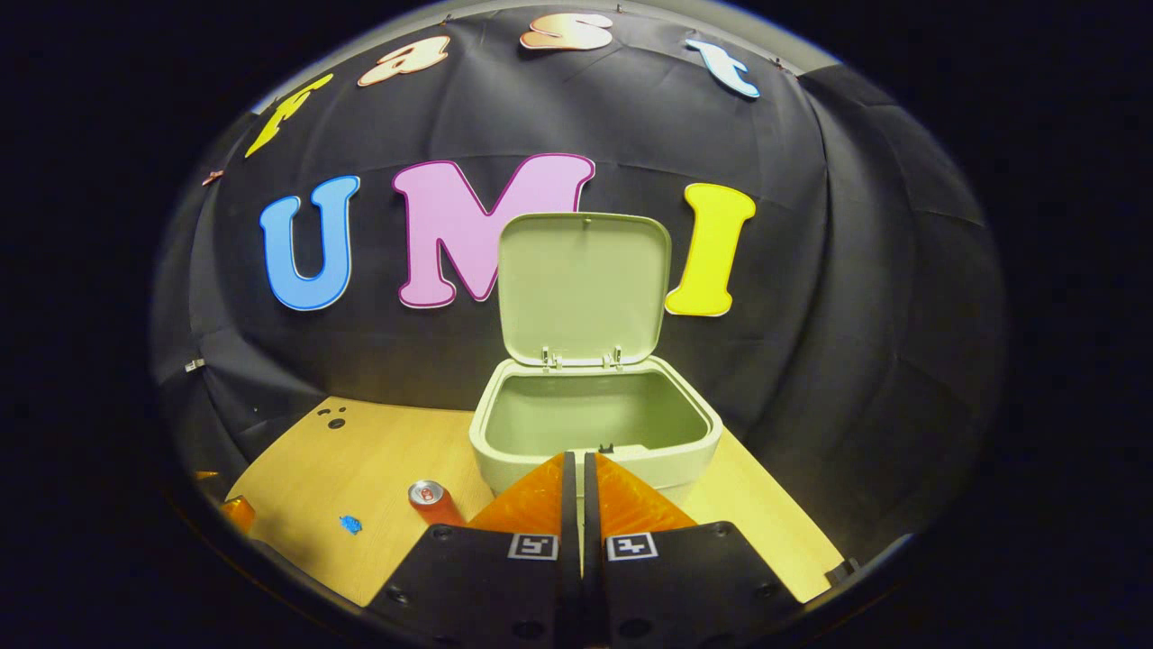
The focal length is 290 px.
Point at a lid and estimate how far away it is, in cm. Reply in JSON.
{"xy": [584, 288], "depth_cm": 31.1}
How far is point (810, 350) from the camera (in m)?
0.55
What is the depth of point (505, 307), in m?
0.31
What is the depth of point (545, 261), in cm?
29.5
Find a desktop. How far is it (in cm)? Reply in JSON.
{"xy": [360, 460], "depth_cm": 42.1}
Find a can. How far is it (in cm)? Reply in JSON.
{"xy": [432, 501], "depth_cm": 27.1}
